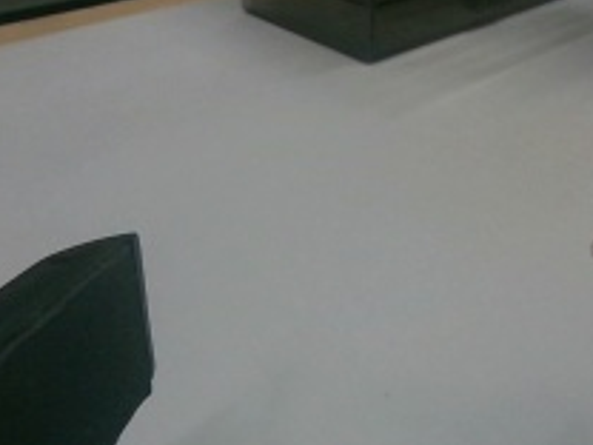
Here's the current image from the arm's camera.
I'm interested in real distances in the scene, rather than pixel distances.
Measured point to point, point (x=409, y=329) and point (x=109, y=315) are 136 mm apart.
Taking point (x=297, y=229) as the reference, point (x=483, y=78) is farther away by 115 mm.
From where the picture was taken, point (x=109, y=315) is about 83 mm away.
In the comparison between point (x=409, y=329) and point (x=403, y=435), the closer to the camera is point (x=403, y=435).
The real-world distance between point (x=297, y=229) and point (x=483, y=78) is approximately 184 mm.
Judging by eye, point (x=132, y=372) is 87 mm from the camera.
